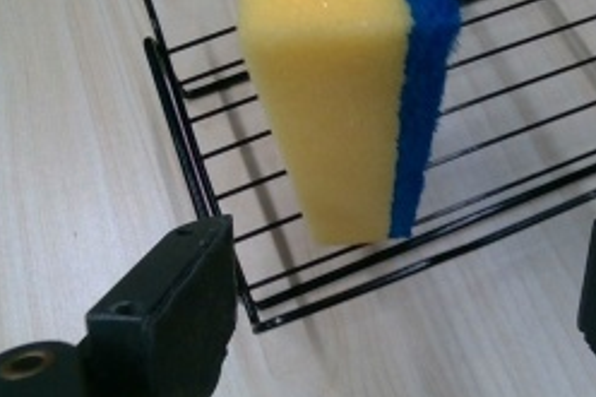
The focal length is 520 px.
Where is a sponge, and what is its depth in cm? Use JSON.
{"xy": [349, 15], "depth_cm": 7.7}
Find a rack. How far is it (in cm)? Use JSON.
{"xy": [565, 10], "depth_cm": 25.6}
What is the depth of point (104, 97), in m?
0.246
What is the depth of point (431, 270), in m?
0.211
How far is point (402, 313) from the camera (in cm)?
20.4
